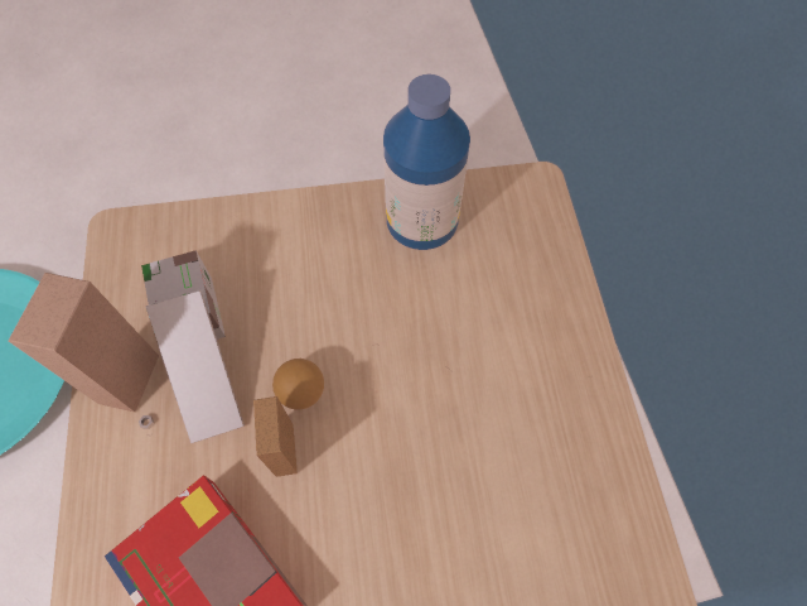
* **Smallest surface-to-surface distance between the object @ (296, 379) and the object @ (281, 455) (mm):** 8
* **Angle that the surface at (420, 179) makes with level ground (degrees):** 90
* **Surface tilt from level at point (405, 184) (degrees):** 90
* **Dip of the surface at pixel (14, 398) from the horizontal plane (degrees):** 0
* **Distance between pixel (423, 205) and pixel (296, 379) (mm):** 169
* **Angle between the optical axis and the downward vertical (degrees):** 26
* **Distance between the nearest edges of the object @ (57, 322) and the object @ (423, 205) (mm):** 225
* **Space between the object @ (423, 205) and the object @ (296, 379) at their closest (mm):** 141
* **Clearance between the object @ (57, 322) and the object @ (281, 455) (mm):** 110
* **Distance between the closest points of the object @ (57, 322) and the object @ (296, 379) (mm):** 104
